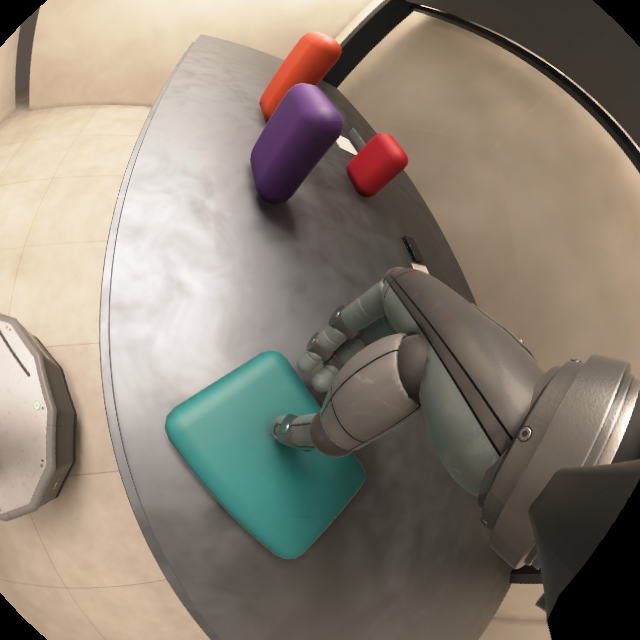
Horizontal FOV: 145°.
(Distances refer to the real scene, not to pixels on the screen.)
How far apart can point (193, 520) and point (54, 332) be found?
963mm

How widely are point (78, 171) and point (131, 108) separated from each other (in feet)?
2.794

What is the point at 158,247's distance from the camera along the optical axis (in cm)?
19.8

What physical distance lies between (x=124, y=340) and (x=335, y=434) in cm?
17.1

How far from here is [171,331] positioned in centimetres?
18.2

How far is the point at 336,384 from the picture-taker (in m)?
0.102

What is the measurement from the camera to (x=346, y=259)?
348 millimetres

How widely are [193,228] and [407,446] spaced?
1.162ft

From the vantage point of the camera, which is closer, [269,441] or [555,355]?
[269,441]

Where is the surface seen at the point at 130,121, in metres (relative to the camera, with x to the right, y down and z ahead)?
(-1.295, -1.357, 0.995)

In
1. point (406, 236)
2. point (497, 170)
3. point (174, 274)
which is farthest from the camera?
point (497, 170)

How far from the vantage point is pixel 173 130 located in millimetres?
255

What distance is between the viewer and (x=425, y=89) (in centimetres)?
69.7

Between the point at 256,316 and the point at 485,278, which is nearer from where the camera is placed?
the point at 256,316

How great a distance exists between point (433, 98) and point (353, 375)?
1.195m

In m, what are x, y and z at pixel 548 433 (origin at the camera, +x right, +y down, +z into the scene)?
(0.047, 0.023, 0.033)

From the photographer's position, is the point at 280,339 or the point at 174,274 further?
the point at 280,339

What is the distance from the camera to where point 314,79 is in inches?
11.77

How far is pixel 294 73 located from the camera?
0.940ft

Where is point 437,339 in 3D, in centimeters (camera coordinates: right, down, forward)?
(3.9, 0.6, 7.7)

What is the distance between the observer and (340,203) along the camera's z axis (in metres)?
0.404

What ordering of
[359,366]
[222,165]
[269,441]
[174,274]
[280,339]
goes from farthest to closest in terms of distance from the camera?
1. [222,165]
2. [280,339]
3. [174,274]
4. [269,441]
5. [359,366]

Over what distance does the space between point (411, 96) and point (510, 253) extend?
2.688 feet
